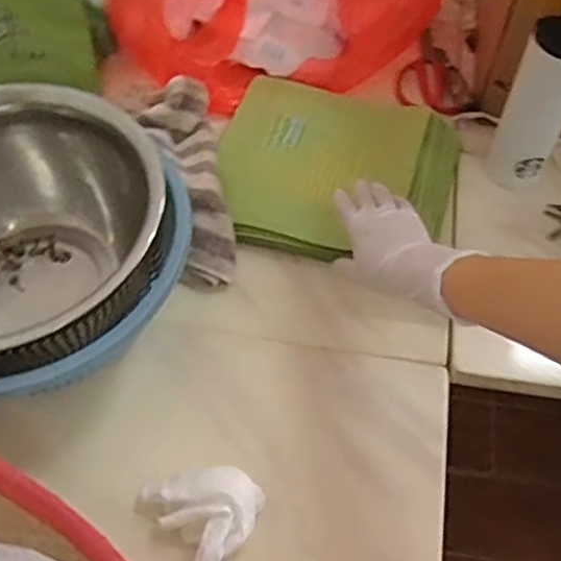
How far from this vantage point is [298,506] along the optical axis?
647 mm

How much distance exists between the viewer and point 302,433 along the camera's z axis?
2.206ft

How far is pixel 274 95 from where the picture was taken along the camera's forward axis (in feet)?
2.738

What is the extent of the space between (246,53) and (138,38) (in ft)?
0.443

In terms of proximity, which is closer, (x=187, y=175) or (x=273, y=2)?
(x=187, y=175)

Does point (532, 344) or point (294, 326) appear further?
point (294, 326)

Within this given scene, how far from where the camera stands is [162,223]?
65.9cm

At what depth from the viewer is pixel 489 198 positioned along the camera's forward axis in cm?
80.9

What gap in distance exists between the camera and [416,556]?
0.624 metres

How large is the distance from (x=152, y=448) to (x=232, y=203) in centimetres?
26.4

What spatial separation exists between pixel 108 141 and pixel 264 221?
0.603ft

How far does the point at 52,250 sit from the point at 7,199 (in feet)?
0.276

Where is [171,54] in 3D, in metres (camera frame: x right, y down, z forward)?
(-0.128, -0.267, 0.815)

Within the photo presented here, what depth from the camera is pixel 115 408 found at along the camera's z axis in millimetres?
692

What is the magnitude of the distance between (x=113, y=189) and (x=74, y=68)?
258 millimetres

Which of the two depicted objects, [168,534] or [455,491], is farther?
[455,491]

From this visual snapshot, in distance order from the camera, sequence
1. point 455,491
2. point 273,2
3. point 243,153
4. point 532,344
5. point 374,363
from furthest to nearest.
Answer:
point 455,491 > point 273,2 > point 243,153 > point 374,363 > point 532,344

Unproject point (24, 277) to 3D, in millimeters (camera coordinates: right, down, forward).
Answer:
(-267, -5, 762)

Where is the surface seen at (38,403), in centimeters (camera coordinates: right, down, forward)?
(-22.3, 11.1, 68.6)

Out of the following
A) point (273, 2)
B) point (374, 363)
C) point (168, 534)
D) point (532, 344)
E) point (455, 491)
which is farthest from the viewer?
point (455, 491)

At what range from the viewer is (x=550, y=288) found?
1.521 feet

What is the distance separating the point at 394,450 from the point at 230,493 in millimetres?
159

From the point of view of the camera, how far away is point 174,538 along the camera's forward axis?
630mm
